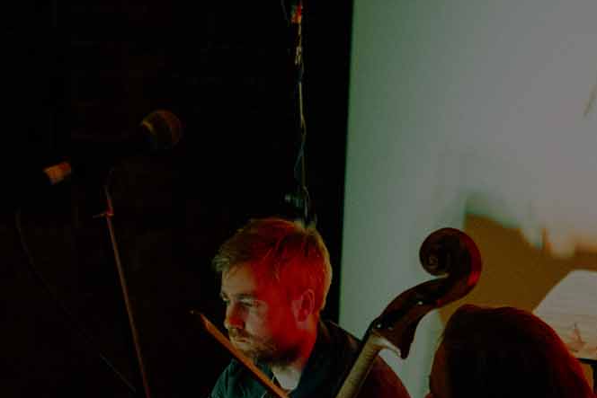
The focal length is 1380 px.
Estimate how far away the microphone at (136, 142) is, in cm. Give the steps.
Edges: (40, 170), (183, 123)
Actual span across the line of sight ≈ 21.1 cm
Span in the image = √((183 - 40)² + (170 - 123)²) = 151 px
Depth = focal length · actual span / span in the image = 1380 · 21.1 / 151 = 192.8 cm
